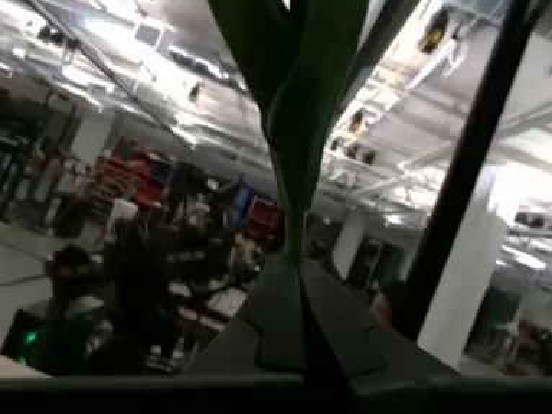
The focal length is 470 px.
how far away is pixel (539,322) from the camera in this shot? 4.73 m
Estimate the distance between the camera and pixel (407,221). 4.69 m
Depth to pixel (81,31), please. 4.56 m
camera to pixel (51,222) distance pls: 4.64 m
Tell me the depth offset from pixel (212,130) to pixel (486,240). -0.71 m
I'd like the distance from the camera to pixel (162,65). 4.83 m
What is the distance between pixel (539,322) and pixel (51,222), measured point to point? 5.01 m
